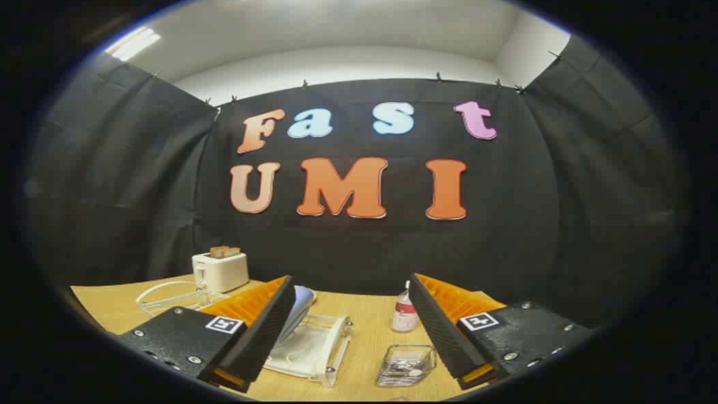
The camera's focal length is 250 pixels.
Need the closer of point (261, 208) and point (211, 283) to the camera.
point (211, 283)
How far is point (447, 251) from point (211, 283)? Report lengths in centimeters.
69.8
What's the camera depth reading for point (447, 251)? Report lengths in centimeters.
68.7
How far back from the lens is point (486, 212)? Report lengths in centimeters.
68.2
